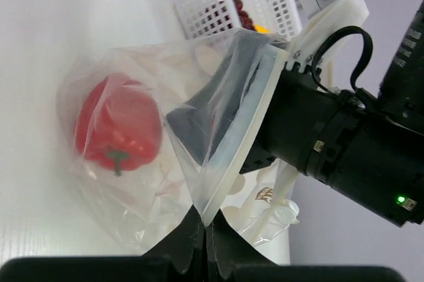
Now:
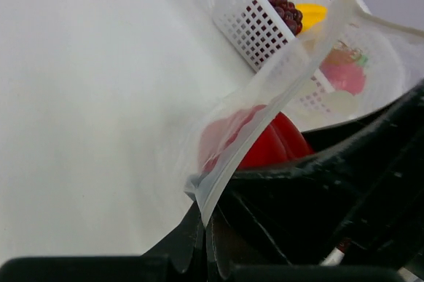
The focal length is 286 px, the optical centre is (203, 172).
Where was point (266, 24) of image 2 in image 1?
[225, 26]
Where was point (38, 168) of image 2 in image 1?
out of view
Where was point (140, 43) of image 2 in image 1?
out of view
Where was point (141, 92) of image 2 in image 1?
[78, 45]
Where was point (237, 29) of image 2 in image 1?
[196, 22]
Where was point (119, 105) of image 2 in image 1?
[47, 47]
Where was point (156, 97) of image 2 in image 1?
[93, 56]
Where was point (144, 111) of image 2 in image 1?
[76, 66]
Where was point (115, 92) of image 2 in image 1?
[46, 32]
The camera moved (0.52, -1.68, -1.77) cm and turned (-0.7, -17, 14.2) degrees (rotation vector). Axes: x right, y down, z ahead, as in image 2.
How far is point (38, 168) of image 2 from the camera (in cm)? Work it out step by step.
In image 1: out of view, so can't triangulate
Estimated depth ≈ 26.3 cm
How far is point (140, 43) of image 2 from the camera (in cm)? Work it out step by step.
In image 1: out of view, so can't triangulate
Estimated depth ≈ 35.8 cm
